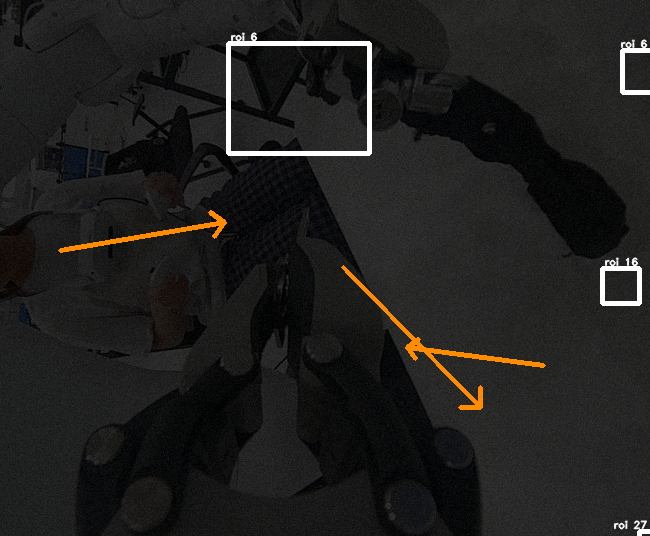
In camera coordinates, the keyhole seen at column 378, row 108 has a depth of 15 cm.
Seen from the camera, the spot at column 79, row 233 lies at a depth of 74 cm.
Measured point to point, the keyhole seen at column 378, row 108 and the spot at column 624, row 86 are 27 cm apart.
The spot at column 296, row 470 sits 44 cm from the camera.
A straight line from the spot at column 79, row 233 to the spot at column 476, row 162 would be 82 cm long.
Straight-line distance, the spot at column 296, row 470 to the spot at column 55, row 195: 85 cm.
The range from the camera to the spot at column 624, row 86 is 28 cm.
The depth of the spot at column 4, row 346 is 23 cm.
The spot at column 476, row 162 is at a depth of 38 cm.
